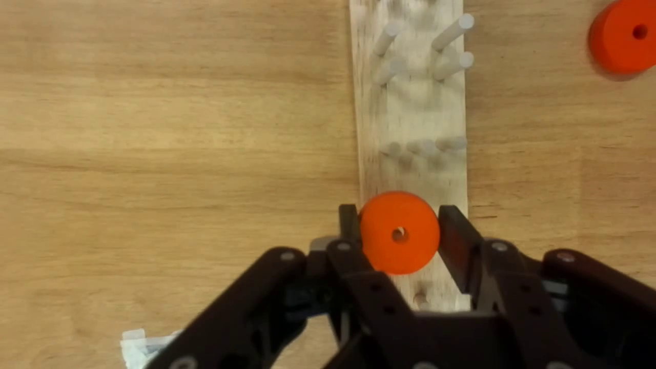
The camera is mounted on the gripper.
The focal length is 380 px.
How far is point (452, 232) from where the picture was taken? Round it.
roughly 6 in

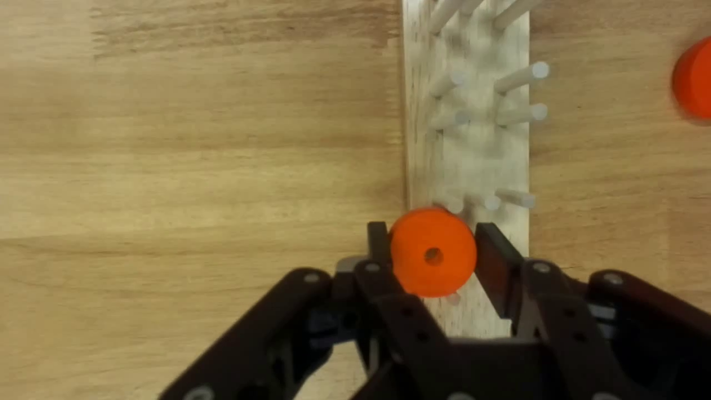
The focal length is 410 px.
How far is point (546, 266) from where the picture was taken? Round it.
roughly 5 in

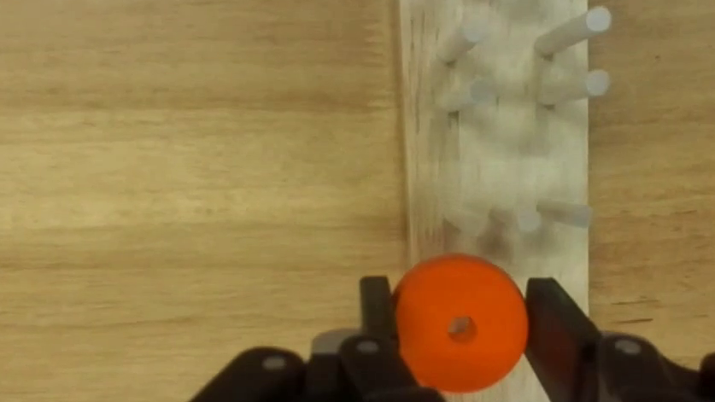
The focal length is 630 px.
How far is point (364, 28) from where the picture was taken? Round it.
roughly 8 in

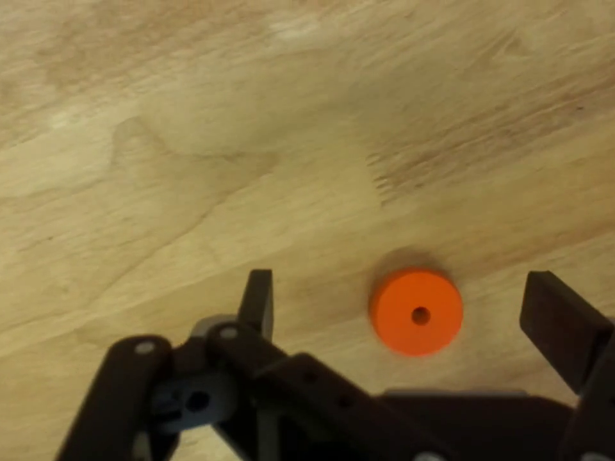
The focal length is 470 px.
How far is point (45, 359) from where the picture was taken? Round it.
roughly 8 in

